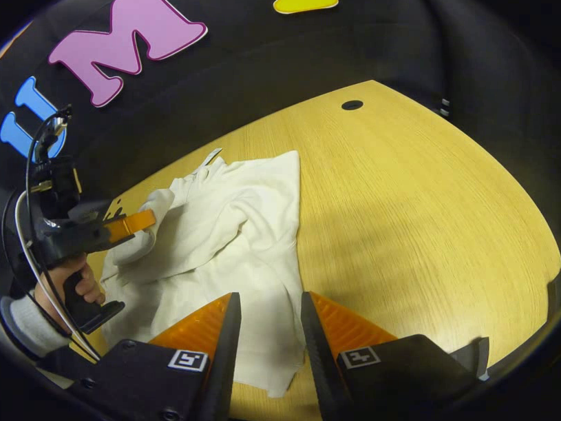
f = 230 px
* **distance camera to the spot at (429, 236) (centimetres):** 22
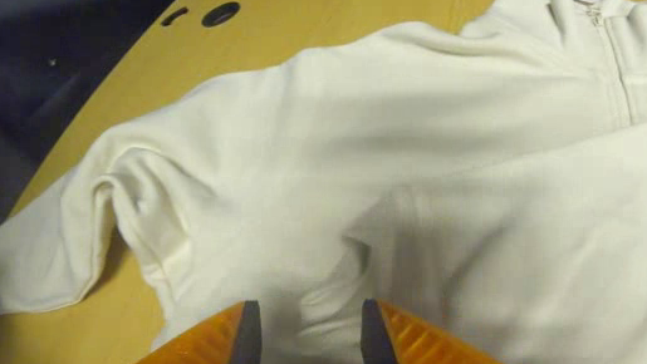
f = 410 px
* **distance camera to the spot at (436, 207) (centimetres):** 21
